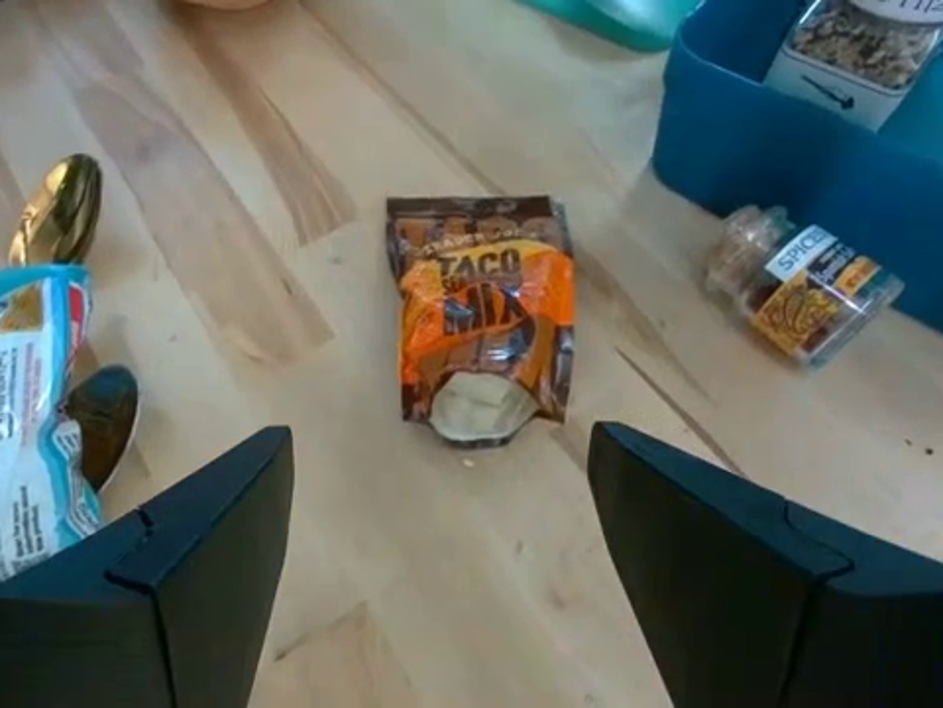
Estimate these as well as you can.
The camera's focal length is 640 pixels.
Is advancing the gripper 200 millimeters too little to take its fingertips up to the white-capped jar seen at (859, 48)? Return a boolean. -> False
In screen terms, is the white-capped jar up or down from the packet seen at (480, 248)? -> up
How should the gripper move sideways to line up with the packet: to the left or to the right? -> right
Express, in the camera's frame, the shift needed to bring the packet seen at (480, 248) to the location of the spoon seen at (55, 229): left/right, up/down, forward/back. Use mm. A rough figure will do. -> 179 to the left, 8 up, 4 back
Judging by the photo, is the white-capped jar left of the gripper fingertips or right of them? -> right
